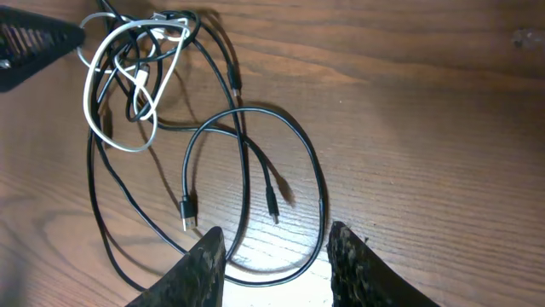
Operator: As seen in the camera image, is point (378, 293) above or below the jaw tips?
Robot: below
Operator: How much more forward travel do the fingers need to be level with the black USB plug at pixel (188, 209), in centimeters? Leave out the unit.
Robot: 16.0
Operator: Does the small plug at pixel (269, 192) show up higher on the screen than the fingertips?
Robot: yes
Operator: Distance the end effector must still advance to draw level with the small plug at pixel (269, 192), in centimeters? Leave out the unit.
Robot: 15.0
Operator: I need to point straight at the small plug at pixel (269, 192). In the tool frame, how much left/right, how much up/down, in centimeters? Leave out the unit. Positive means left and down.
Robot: +0.1, +7.1
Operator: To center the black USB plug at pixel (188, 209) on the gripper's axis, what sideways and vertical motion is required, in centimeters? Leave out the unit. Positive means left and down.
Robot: +8.4, +9.9
